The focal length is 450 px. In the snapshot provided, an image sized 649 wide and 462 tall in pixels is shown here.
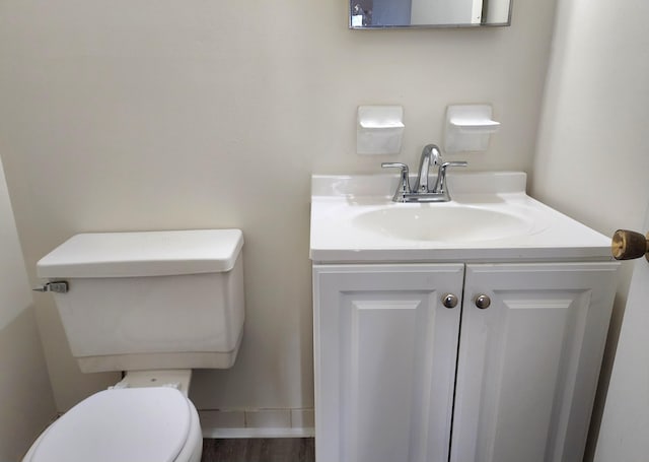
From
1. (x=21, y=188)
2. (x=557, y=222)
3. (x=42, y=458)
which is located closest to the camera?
(x=42, y=458)

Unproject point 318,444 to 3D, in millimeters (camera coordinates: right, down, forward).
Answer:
(-14, 518, 1102)

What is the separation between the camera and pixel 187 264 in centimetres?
118

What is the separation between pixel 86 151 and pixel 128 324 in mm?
519

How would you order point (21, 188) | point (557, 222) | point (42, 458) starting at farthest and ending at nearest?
point (21, 188), point (557, 222), point (42, 458)

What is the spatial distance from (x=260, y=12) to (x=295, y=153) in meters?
0.39

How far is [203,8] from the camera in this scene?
1220mm

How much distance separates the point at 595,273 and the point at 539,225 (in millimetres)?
171

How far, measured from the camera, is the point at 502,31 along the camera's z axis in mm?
1267

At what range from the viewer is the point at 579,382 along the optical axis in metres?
1.05

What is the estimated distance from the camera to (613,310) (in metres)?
1.06

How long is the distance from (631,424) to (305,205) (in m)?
0.95

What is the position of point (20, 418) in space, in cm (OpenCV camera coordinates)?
(-93, 57, 139)

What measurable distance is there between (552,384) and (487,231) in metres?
0.41

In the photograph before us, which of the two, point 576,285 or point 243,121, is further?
point 243,121

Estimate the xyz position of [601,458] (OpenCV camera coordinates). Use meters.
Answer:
(0.45, 0.37, 0.74)

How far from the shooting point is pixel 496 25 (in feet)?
4.09

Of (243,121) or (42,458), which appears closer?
(42,458)

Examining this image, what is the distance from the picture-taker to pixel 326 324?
100 centimetres

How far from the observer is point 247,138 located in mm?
1321

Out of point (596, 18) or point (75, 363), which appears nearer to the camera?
point (596, 18)

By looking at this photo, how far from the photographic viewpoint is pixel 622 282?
1.03 m

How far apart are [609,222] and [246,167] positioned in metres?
0.96
